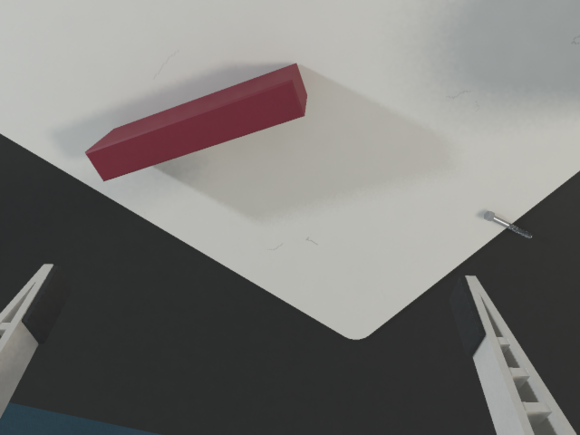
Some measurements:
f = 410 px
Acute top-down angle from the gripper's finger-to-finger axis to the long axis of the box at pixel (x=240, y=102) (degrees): 21°
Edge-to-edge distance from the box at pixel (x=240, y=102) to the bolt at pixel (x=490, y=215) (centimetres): 10.9 cm
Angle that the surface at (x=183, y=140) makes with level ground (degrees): 0°
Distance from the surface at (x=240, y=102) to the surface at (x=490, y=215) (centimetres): 13.6 cm
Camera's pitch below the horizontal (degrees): 58°
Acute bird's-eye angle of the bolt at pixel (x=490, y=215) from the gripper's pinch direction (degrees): 25°
